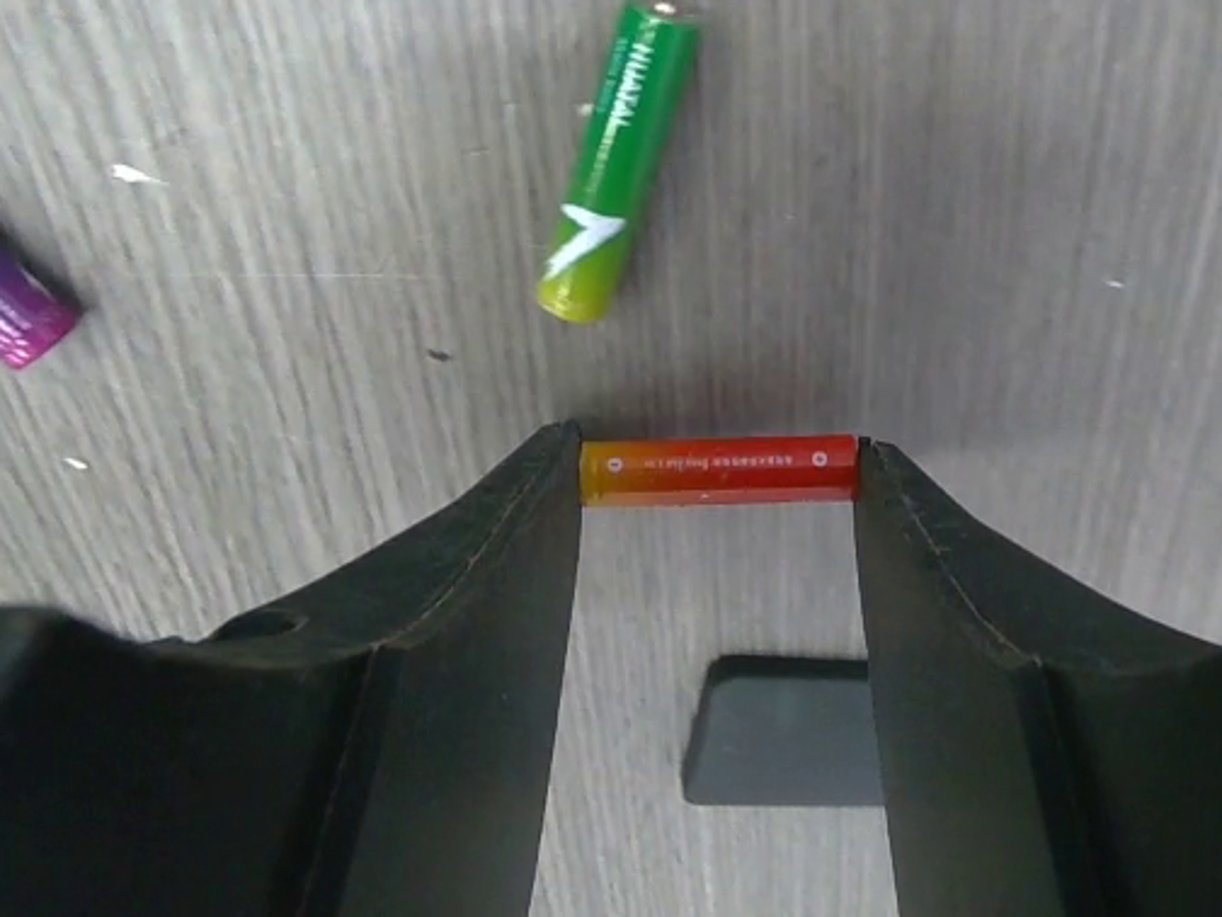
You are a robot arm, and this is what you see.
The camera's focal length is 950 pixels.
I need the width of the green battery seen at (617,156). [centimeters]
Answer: 1 cm
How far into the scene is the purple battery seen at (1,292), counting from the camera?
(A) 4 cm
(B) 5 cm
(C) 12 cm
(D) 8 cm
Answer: (C)
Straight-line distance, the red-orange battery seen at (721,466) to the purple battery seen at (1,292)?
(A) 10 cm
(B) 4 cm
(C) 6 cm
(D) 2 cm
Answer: (A)
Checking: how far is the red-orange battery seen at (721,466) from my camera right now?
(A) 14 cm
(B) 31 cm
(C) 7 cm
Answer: (A)
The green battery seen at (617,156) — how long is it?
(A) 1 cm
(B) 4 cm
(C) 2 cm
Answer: (B)
